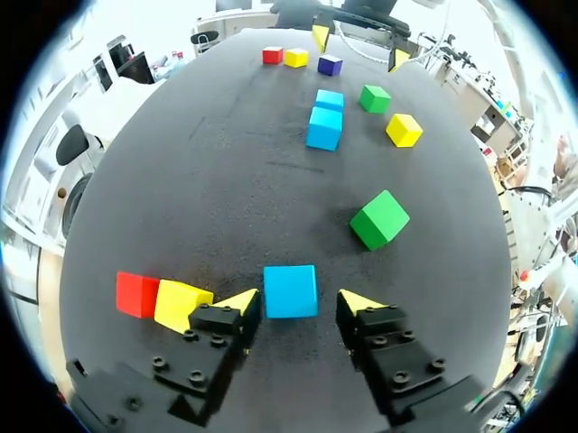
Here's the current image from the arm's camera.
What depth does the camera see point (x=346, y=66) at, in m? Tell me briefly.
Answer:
In camera coordinates, point (x=346, y=66) has a depth of 0.283m.
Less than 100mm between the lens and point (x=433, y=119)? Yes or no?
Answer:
no
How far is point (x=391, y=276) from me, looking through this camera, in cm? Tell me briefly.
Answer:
The z-distance from the camera to point (x=391, y=276) is 13.9cm.
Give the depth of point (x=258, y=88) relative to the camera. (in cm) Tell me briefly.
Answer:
Along the camera's viewing axis, point (x=258, y=88) is 22.1cm out.
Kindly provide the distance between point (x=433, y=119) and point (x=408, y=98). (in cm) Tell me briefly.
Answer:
The segment joining point (x=433, y=119) and point (x=408, y=98) has a length of 6.2cm.
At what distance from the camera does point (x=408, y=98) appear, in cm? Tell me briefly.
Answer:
In this image, the depth of point (x=408, y=98) is roughly 26.0cm.
